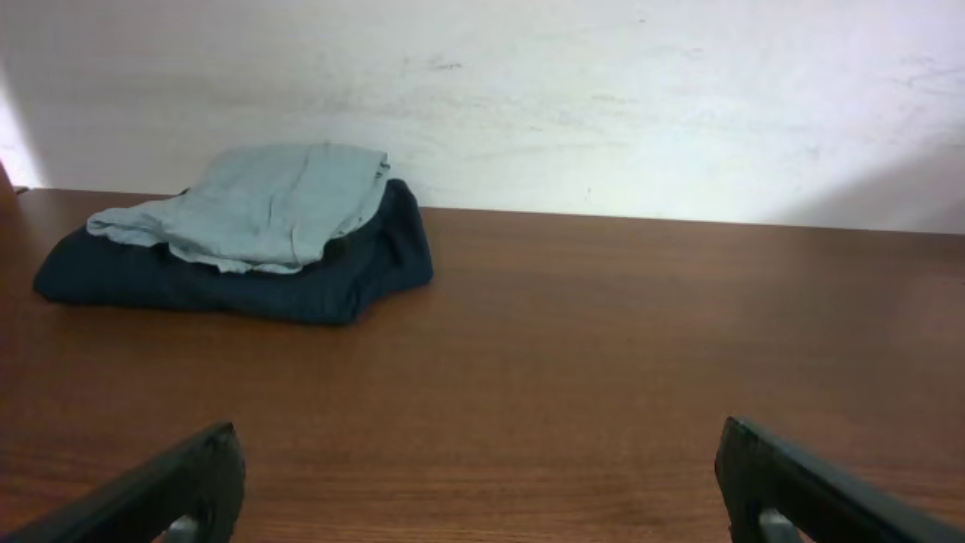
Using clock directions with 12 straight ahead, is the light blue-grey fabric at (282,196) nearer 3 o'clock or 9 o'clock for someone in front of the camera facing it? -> 3 o'clock
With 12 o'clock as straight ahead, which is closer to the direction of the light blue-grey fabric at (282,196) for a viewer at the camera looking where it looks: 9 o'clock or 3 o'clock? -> 9 o'clock
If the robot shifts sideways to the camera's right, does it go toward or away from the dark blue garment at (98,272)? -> away from
